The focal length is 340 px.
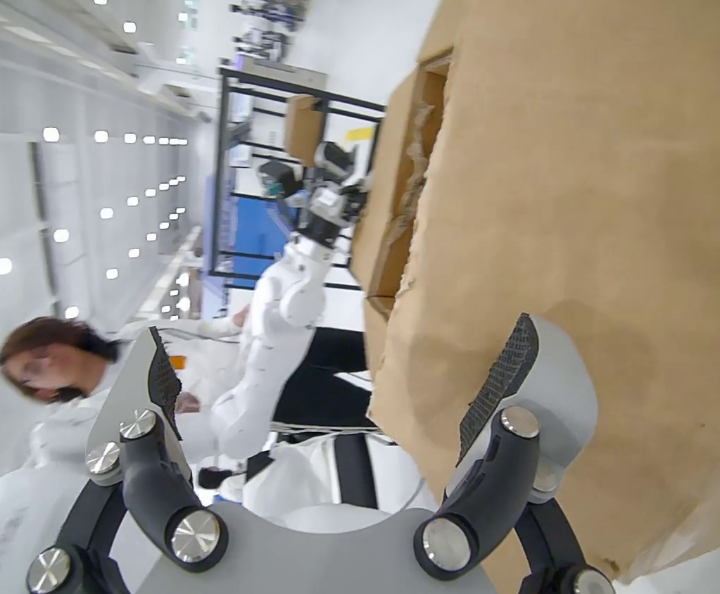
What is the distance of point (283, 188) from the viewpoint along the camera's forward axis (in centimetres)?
42.5

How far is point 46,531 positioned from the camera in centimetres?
30.7

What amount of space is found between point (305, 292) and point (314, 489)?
1.336 meters

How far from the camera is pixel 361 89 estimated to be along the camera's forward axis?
2.959 metres

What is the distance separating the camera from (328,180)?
1.718 feet

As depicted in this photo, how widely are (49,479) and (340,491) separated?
3.957 feet

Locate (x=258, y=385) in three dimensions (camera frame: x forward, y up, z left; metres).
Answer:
(0.559, -0.153, 0.180)

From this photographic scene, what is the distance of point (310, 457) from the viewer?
153.8 centimetres

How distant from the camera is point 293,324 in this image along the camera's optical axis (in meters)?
0.500

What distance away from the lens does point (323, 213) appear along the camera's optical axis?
47.9 cm

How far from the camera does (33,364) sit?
73.1 cm

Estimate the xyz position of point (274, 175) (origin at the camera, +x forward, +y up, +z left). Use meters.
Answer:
(0.426, 0.153, 0.113)

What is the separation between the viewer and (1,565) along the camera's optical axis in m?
0.259

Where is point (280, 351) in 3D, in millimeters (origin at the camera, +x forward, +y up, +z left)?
(516, -88, 131)
